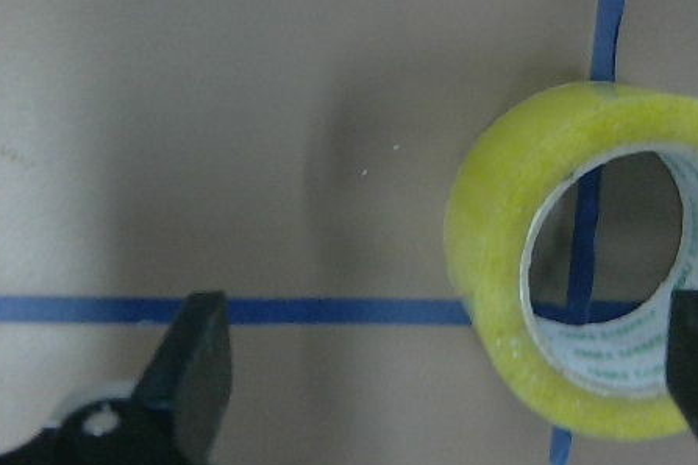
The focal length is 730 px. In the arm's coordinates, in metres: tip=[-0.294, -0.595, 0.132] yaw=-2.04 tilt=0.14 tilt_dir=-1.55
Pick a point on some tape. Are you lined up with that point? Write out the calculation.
Tape: at (626, 259)
Going straight down, the gripper lands at: (396, 198)
Offset right in the image ~ 0.088 m
Offset up in the image ~ -0.028 m
Image right, in the arm's axes = (cos(yaw), sin(yaw)) = (cos(-2.04), sin(-2.04)) = (-0.452, -0.892)
Image up, in the arm's axes = (-sin(yaw), cos(yaw)) = (0.892, -0.452)
Move = offset right * image right + offset up * image up = 0.088 * (-0.452, -0.892) + (-0.028) * (0.892, -0.452) = (-0.065, -0.066) m
New position = tip + move = (-0.294, -0.595) + (-0.065, -0.066) = (-0.359, -0.661) m
Length of the move = sqrt((-0.065)**2 + (-0.066)**2) = 0.093 m
Lined up (within 0.02 m)? 0.093 >= 0.02, so no
